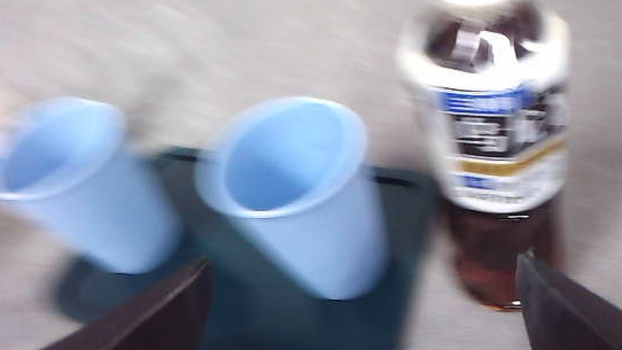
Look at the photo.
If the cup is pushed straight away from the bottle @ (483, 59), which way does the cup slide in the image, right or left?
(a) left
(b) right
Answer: a
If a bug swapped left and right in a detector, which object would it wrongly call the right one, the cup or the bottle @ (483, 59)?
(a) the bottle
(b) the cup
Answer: b
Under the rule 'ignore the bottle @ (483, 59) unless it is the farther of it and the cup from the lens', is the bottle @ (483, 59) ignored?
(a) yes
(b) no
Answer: a
